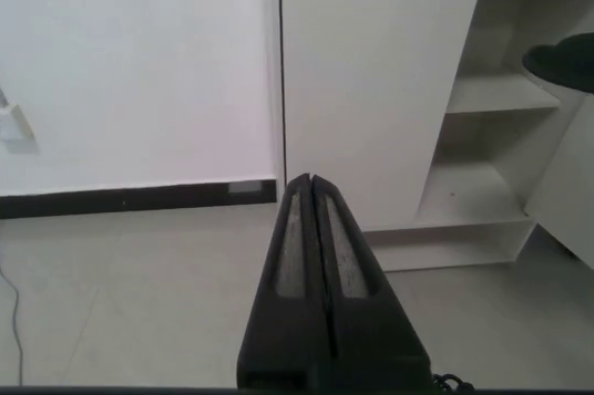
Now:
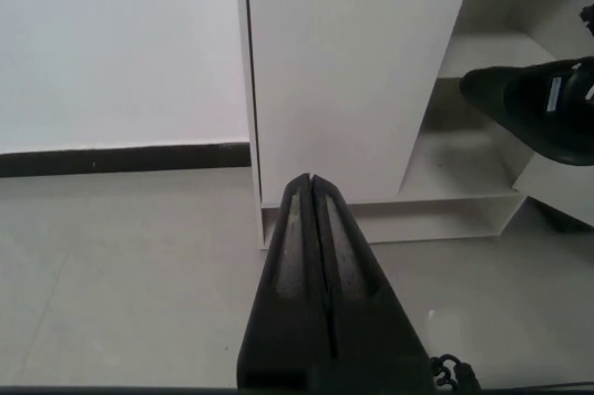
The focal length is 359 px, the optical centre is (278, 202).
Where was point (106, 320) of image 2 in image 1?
[139, 348]
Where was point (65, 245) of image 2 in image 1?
[98, 277]
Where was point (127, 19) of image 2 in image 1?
[166, 71]
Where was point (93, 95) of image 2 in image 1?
[130, 138]
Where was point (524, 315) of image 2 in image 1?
[548, 338]
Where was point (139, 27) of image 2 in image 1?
[175, 77]
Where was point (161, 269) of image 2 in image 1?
[190, 299]
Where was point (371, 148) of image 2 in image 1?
[390, 177]
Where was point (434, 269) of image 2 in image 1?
[454, 295]
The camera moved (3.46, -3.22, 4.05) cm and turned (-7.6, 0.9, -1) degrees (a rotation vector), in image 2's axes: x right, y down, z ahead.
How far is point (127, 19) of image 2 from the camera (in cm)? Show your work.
Match in image 1: (166, 71)
Lens distortion: small
With the camera's turn undone = (166, 71) rotated by (7.6, -0.9, 1) degrees = (156, 11)
Parallax in x = 156 - 127 = 29 px
Pixels from centre = 156 - 278 = -122 px
Depth = (focal length · move right - pixels from centre · move ahead) / parallax = (359 · 3.46 - (-122) · 4.05) / 29 = (1242.14 - (-494.1)) / 29 = 1736.24 / 29 = 59.9 cm
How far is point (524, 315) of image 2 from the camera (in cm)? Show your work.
Match in image 1: (548, 338)
Lens distortion: too large to triangulate
Depth by eye ≈ 61.0 cm
